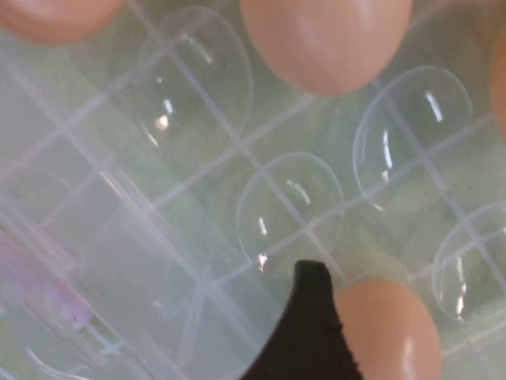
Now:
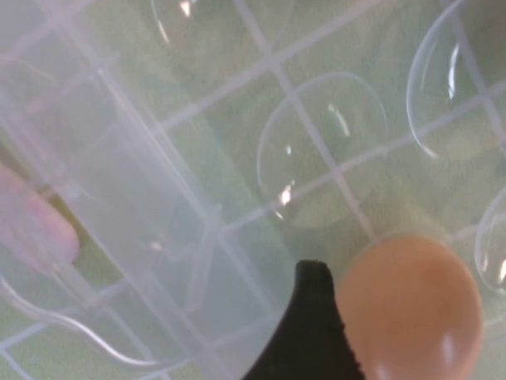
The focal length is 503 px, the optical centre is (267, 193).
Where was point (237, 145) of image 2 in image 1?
[220, 213]
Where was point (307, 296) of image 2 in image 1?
on the gripper
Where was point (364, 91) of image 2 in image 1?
[321, 162]
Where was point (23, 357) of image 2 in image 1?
out of view
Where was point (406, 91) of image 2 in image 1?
[356, 159]
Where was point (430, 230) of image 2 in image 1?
[393, 270]
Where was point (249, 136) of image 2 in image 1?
[229, 205]
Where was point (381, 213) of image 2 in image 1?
[350, 259]
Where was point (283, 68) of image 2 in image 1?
[251, 149]
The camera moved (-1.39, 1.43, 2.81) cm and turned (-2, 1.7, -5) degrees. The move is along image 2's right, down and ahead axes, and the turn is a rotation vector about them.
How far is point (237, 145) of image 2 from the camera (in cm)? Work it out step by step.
Match in image 1: (220, 213)
Lens distortion: small
Corrected for the turn = (220, 213) rotated by (2, -1.7, 5) degrees = (204, 191)
Parallax in y = 191 - 145 = 46 px
Pixels from centre = 191 - 193 = -2 px
Depth = (focal length * move down - pixels from centre * move ahead) / parallax = (503 * 1.43 - (-2) * 2.81) / 46 = (719.29 - (-5.62)) / 46 = 724.91 / 46 = 15.8 cm
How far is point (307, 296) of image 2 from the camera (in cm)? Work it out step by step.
Match in image 1: it moves with the camera, so can't triangulate
Depth by eye ~ 9.4 cm
